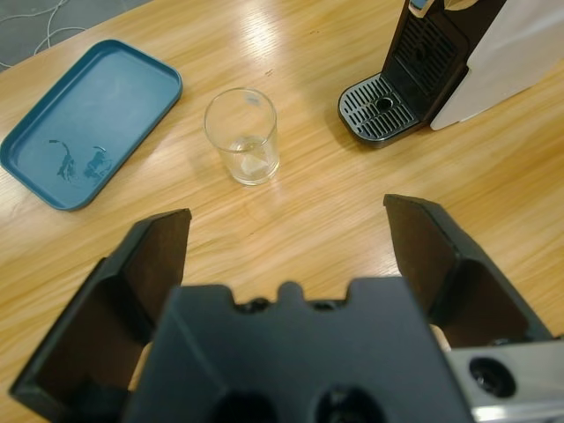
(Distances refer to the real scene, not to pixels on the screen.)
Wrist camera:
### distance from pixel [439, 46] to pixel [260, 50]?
Roughly 245 millimetres.

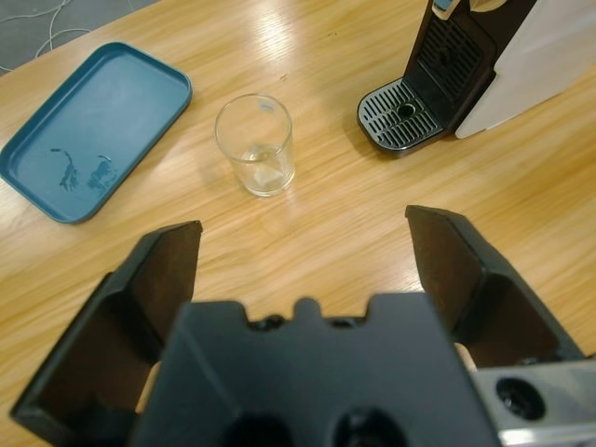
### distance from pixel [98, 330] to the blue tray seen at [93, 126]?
Roughly 407 millimetres.

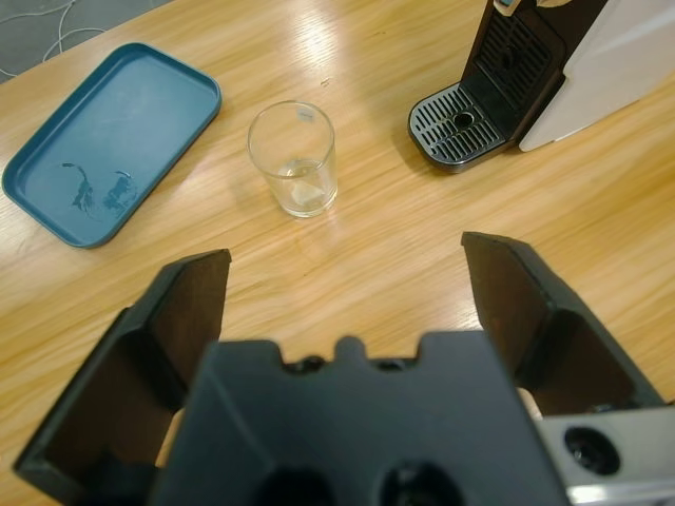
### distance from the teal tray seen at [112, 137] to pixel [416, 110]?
Roughly 345 millimetres.

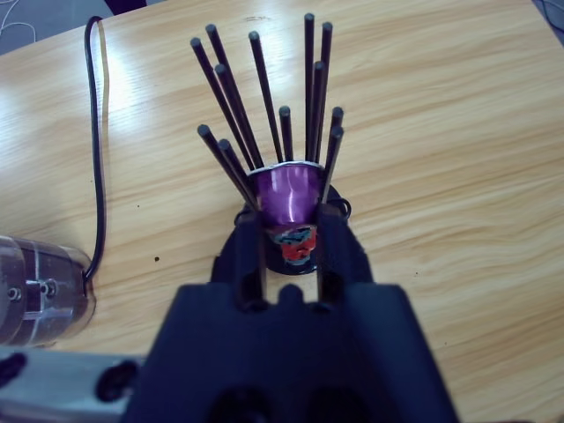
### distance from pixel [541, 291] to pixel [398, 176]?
Roughly 180 millimetres.

